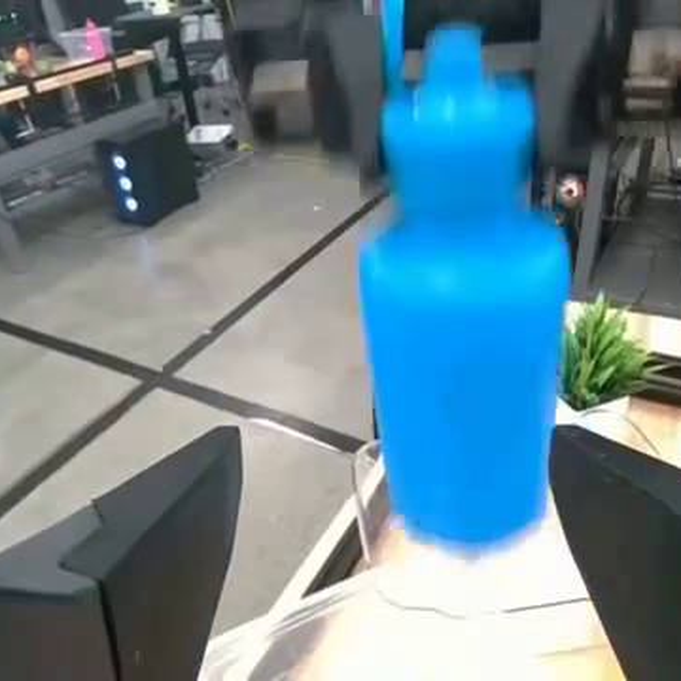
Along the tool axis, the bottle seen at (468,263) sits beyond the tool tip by 0.086 m.
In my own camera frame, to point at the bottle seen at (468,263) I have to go up.
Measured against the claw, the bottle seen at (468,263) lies right.
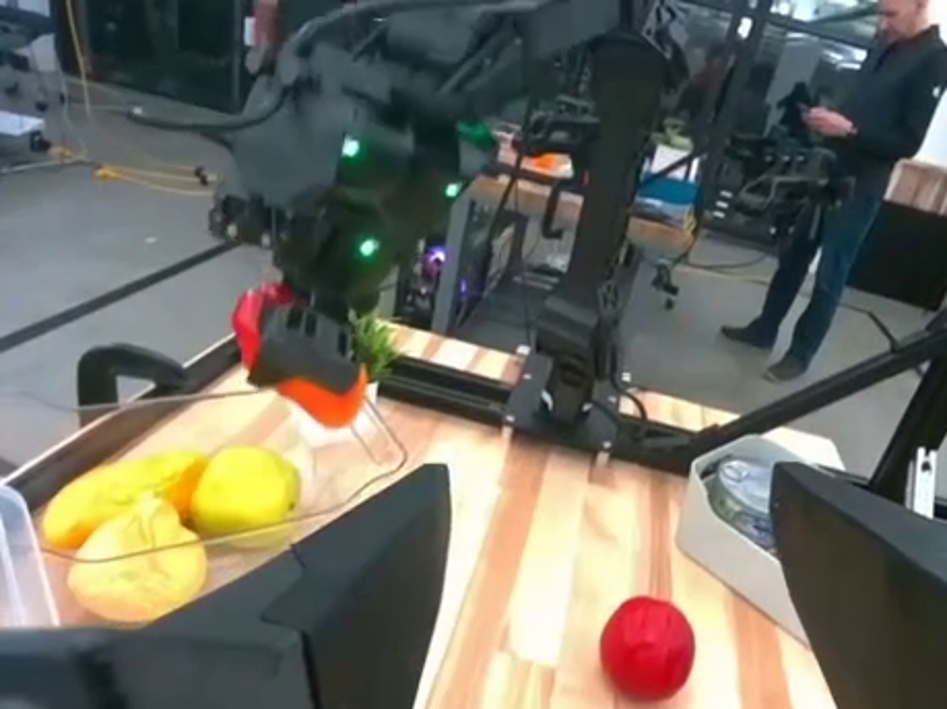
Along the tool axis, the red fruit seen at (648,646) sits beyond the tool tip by 0.259 m.
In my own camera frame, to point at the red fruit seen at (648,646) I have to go down.
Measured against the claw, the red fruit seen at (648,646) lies right.
